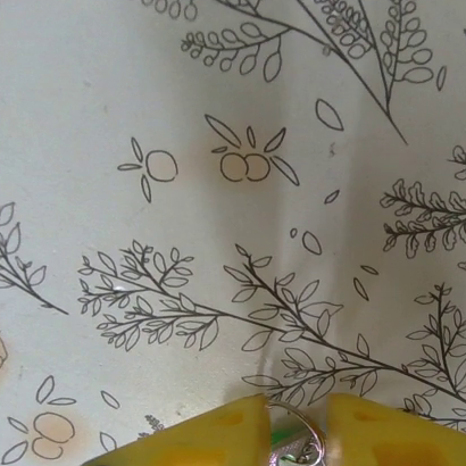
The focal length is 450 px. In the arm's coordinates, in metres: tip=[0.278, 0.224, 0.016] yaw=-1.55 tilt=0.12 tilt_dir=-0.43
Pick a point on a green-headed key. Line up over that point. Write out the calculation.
Green-headed key: at (299, 458)
Where the gripper would land: (297, 401)
Offset right in the image: about 0.000 m
Offset up in the image: about -0.016 m
Image right, in the arm's axes = (cos(yaw), sin(yaw)) = (cos(-1.55), sin(-1.55)) = (0.021, -1.000)
Image up, in the arm's axes = (-sin(yaw), cos(yaw)) = (1.000, 0.021)
Move = offset right * image right + offset up * image up = 0.000 * (0.021, -1.000) + (-0.016) * (1.000, 0.021) = (-0.016, 0.000) m
New position = tip + move = (0.278, 0.224) + (-0.016, 0.000) = (0.262, 0.224) m
Length of the move = sqrt((-0.016)^2 + 0.000^2) = 0.016 m
Lined up before the move (within 0.02 m)? 0.016 < 0.02, so yes
